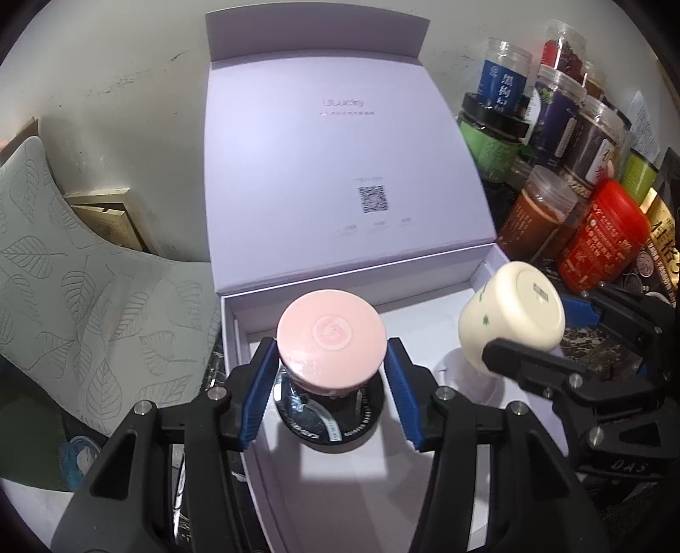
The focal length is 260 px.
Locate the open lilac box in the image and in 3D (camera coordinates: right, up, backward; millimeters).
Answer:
[483, 471], at (116, -153, -131)

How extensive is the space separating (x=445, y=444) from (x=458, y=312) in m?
0.185

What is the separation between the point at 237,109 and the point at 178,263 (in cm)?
53.9

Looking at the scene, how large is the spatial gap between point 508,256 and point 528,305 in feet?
0.611

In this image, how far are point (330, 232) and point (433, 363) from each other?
0.130 metres

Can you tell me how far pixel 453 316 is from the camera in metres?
0.216

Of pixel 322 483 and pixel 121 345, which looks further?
pixel 121 345

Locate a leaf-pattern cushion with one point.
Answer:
(77,289)

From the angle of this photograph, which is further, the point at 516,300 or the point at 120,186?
the point at 120,186

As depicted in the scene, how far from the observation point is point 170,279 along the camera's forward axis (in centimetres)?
55.4

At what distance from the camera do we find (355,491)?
12.9 centimetres

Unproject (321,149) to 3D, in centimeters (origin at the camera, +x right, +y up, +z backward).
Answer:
(-0.8, 8.8, -17.3)

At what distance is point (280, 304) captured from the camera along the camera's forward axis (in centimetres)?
17.5

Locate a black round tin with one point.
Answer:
(327, 426)

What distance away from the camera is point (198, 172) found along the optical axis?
427 mm

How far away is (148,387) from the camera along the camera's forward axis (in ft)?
1.290

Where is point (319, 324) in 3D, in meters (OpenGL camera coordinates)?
(-0.006, -0.024, -0.116)

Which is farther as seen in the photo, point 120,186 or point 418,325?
point 120,186

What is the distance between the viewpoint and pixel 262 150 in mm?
165

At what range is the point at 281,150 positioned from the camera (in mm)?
168
